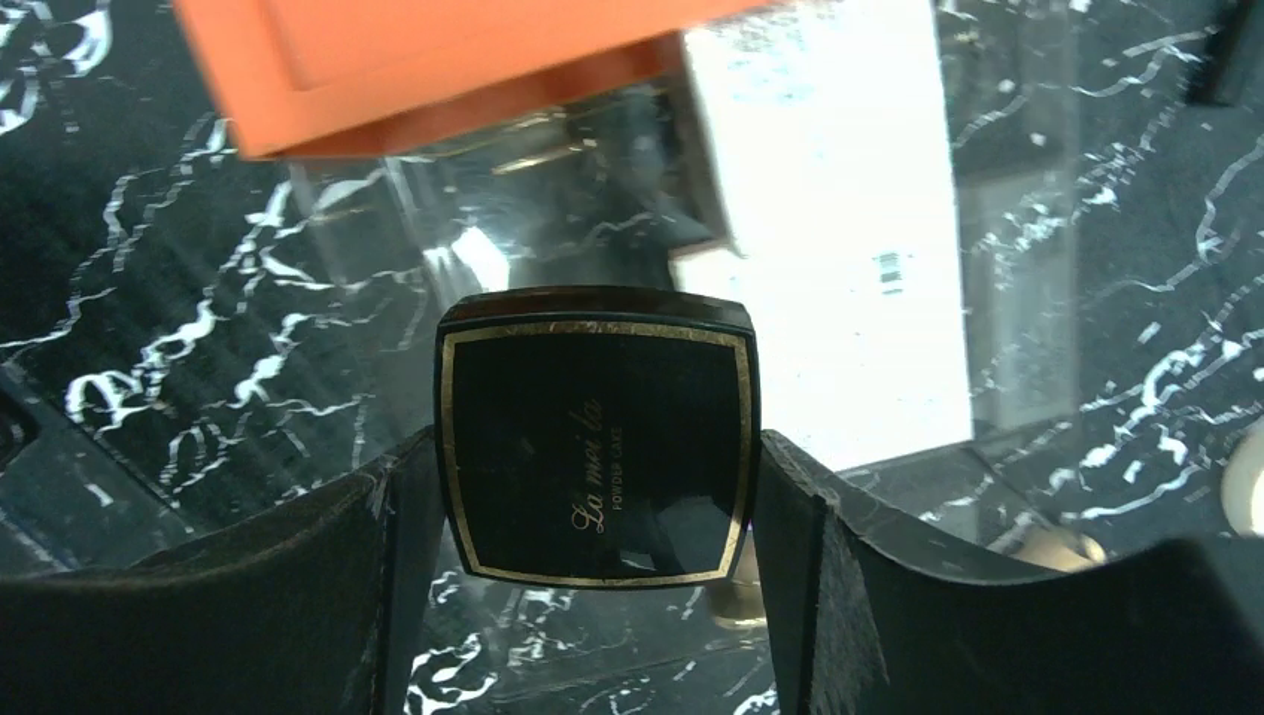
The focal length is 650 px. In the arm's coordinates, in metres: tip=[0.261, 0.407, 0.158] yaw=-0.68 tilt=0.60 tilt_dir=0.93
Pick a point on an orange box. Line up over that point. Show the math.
Orange box: at (365, 78)
Where the gripper would land: (599, 440)
Error right in the image ≈ -0.041 m
Error up in the image ≈ 0.076 m
Image right, in the arm's axes = (cos(yaw), sin(yaw)) = (cos(-0.68), sin(-0.68)) = (0.778, -0.629)
Image up, in the arm's axes = (-sin(yaw), cos(yaw)) = (0.629, 0.778)
Move = error right × image right + error up × image up = -0.041 × (0.778, -0.629) + 0.076 × (0.629, 0.778) = (0.016, 0.085) m
New position = tip + move = (0.261, 0.407) + (0.016, 0.085) = (0.277, 0.492) m
Distance to move = √(0.016² + 0.085²) = 0.086 m
Lined up before moving (within 0.02 m)? 0.086 ≥ 0.02, so no
